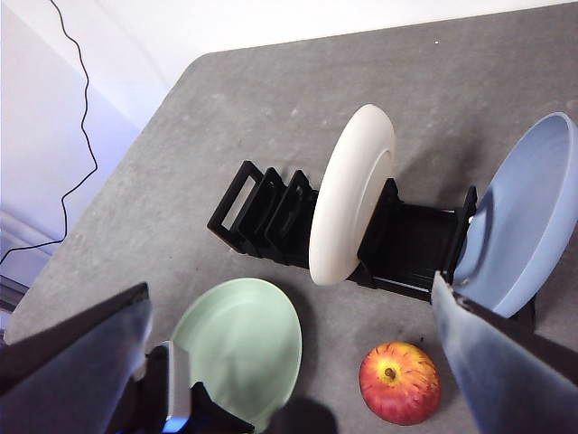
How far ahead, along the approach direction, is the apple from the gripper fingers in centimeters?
17.8 centimeters
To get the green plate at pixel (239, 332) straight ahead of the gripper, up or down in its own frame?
Down
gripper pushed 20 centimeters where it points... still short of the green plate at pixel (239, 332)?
Yes
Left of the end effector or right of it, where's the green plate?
Left
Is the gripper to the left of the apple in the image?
Yes
